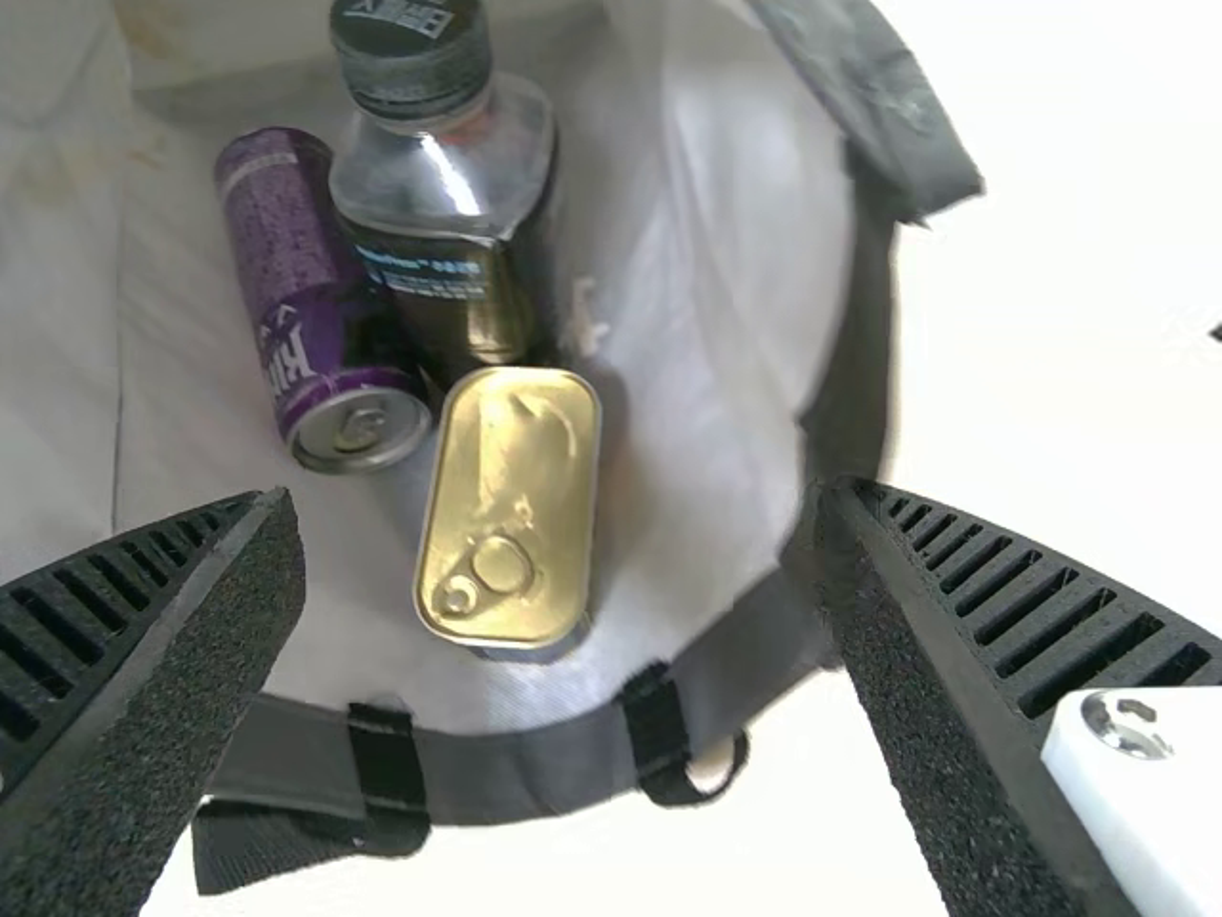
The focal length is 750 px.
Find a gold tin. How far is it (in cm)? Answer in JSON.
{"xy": [514, 503], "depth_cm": 24.8}
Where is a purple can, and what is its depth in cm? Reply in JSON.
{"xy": [310, 287], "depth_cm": 27.7}
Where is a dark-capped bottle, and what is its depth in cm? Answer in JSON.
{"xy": [451, 193], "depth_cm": 19.8}
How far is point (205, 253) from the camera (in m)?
0.352
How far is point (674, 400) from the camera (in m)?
0.321
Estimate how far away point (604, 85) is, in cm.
39.9
